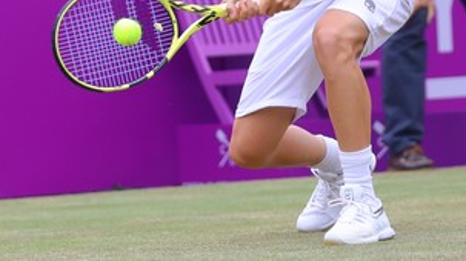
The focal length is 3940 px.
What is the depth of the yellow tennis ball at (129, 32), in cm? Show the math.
Endpoints: (111, 32), (142, 32)
True size ~ 8.0 cm
Size in pixels = 142 - 111 = 31 px
Distance from the camera = focal length * true size / size in pixels = 3940 * 8.0 / 31 = 1016.8 cm
